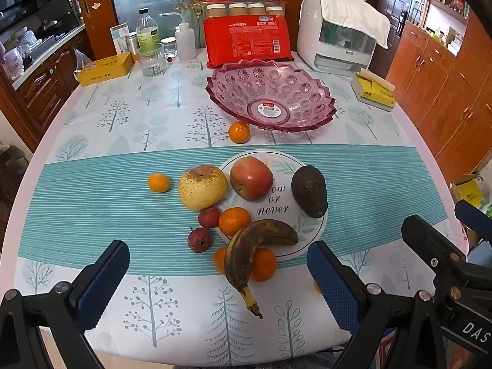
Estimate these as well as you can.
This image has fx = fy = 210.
Question: If you push the yellow box near (x=117, y=65) toward the centre of the photo, on which side of it are you, left or right?
Answer: Left

Question: Which side edge of the image is the yellow pear not nearer to than the dark avocado, right or left?
Answer: Right

Question: Reading the image from its left edge, does the yellow pear come later than the dark avocado?
Answer: No

Question: A shout from the camera bounces off each object. Which of the brown banana or the red package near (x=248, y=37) sends its echo back quicker?
Answer: The brown banana

Question: If the yellow box near (x=117, y=65) were nudged away from the picture's centre line, which way would it travel, left or right?
Answer: Left

Question: To bring the camera into contact with one of the brown banana or the red package, which needs less travel?
Answer: The brown banana

